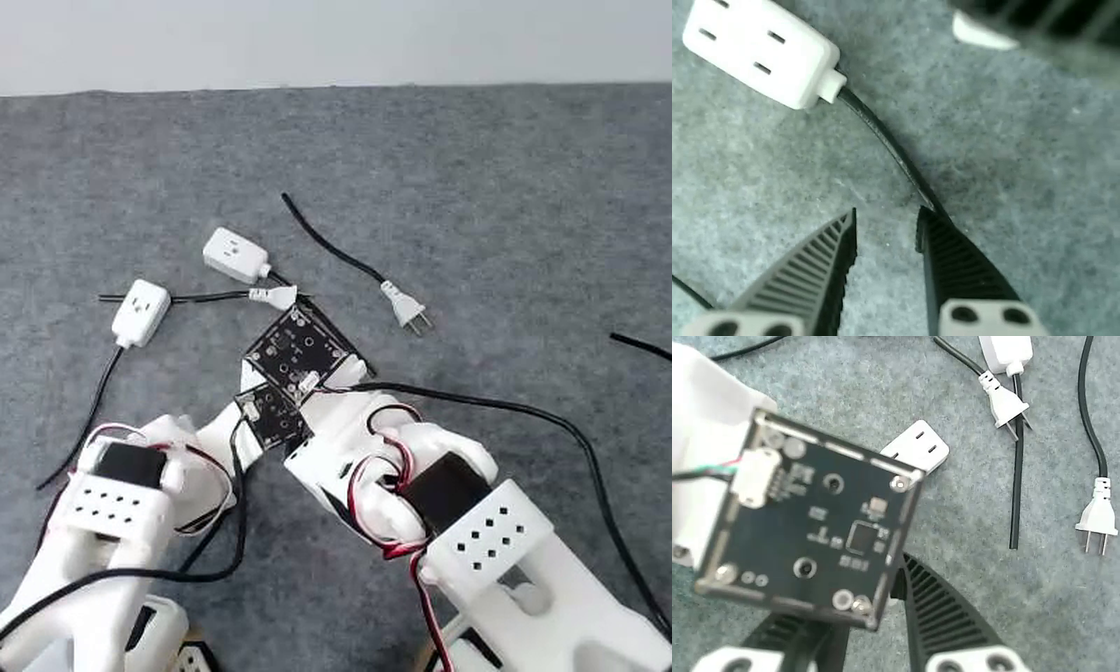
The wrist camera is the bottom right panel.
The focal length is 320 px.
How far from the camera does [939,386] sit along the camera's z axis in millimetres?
233

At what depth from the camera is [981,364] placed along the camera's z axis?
240 millimetres

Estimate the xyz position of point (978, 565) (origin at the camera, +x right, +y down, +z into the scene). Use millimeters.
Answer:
(57, 44, 212)

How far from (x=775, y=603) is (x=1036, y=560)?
18.7 centimetres

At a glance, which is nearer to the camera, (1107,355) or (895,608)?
(895,608)

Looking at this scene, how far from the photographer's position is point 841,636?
3.82 inches

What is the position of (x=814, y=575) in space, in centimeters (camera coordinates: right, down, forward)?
(-2.0, 2.0, 8.2)

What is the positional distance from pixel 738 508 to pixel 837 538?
0.03 m

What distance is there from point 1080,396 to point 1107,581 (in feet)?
0.45

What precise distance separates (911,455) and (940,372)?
0.08 metres

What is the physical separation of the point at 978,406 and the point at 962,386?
19 millimetres

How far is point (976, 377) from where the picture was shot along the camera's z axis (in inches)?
9.34

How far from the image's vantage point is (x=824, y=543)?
83 millimetres

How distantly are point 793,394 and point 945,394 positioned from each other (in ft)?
0.35

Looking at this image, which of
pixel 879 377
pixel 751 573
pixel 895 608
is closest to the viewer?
pixel 751 573

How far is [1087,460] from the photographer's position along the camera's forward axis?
23.5cm

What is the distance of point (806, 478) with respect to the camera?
3.20 inches

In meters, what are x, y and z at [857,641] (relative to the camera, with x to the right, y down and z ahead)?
(-0.022, 0.087, 0.197)

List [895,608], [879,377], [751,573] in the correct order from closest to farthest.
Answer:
[751,573] → [895,608] → [879,377]

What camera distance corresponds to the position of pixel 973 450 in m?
0.23

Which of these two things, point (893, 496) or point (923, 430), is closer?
point (893, 496)

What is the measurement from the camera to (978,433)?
0.23 metres

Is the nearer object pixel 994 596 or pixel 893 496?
pixel 893 496
